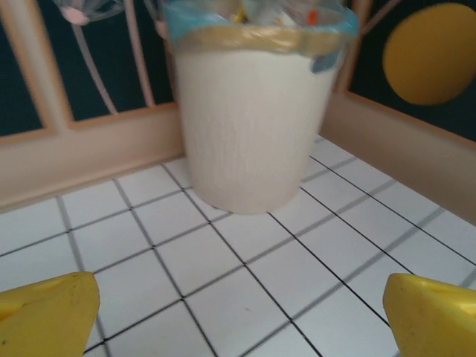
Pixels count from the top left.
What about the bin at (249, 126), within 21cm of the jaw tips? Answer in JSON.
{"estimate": false}
